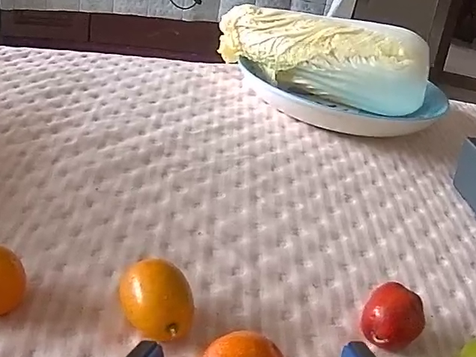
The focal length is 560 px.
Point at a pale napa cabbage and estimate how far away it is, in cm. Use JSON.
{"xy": [373, 66], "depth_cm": 47.3}
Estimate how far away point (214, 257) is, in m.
0.307
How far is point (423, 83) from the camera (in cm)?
48.2
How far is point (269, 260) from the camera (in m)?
0.314
